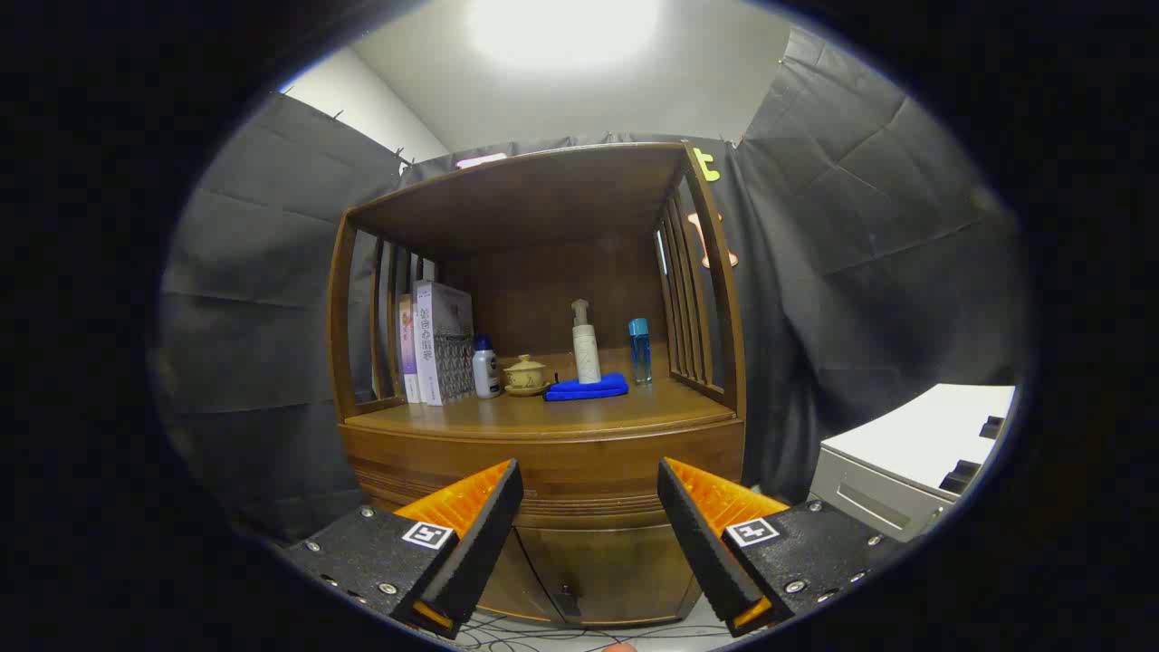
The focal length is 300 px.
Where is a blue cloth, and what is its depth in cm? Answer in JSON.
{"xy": [565, 390], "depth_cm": 49.0}
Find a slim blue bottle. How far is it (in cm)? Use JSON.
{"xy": [637, 327], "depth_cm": 55.5}
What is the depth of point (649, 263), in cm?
66.1
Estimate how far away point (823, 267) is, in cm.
78.8
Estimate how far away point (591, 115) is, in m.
1.795
